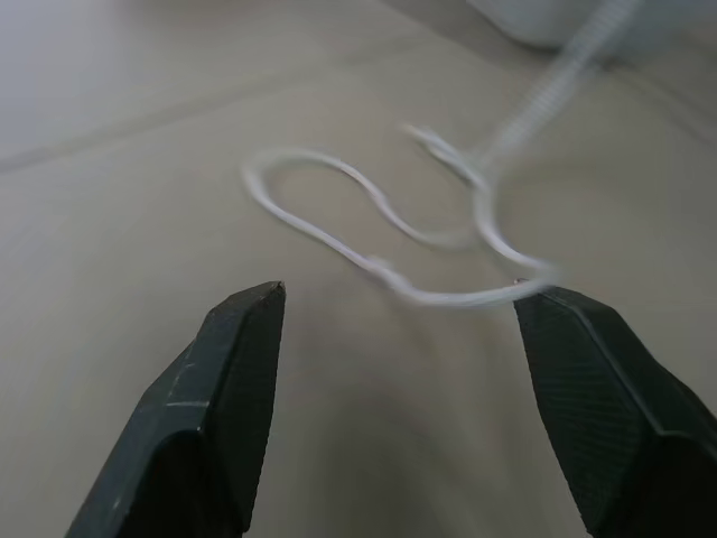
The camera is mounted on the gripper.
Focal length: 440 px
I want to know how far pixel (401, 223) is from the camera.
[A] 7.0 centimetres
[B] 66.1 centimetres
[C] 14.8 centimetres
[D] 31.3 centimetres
[C] 14.8 centimetres

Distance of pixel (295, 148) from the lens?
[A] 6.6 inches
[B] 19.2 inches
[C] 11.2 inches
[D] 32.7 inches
[A] 6.6 inches

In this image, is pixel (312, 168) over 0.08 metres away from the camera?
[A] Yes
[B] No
[A] Yes

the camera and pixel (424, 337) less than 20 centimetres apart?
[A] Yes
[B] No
[A] Yes

